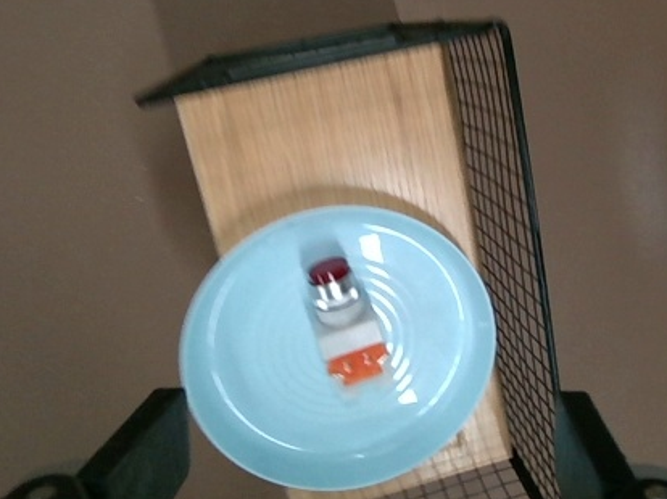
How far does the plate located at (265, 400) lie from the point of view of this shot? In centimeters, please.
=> Approximately 38 centimeters
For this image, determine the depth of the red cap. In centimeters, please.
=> Approximately 35 centimeters
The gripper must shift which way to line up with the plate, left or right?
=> Left
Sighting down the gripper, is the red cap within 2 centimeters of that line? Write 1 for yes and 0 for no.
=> 0
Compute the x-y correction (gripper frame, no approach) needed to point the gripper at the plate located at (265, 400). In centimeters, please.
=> 8 centimeters left, 8 centimeters down
